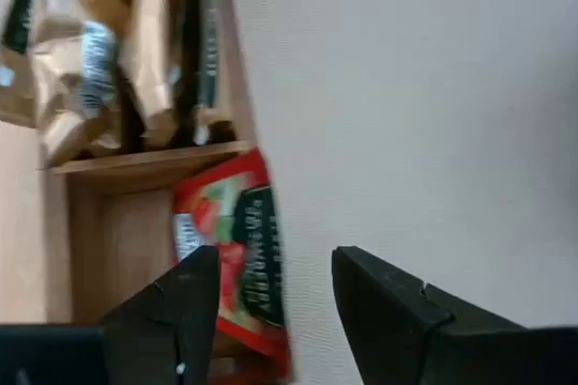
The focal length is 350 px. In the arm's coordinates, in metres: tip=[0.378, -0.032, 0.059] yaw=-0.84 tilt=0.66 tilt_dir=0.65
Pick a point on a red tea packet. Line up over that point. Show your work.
Red tea packet: at (232, 251)
Spot straight below the gripper: (276, 252)
Error right in the picture ≈ -0.013 m
Error up in the picture ≈ 0.001 m
Picture right, in the arm's axes = (cos(yaw), sin(yaw)) = (cos(-0.84), sin(-0.84)) = (0.667, -0.745)
Picture up, in the arm's axes = (-sin(yaw), cos(yaw)) = (0.745, 0.667)
Move = error right × picture right + error up × picture up = -0.013 × (0.667, -0.745) + 0.001 × (0.745, 0.667) = (-0.008, 0.010) m
Target = tip + move = (0.378, -0.032) + (-0.008, 0.010) = (0.370, -0.022) m
Distance to move = √((-0.008)² + 0.010²) = 0.013 m
Already lined up (within 0.02 m)? 0.013 < 0.02, so yes
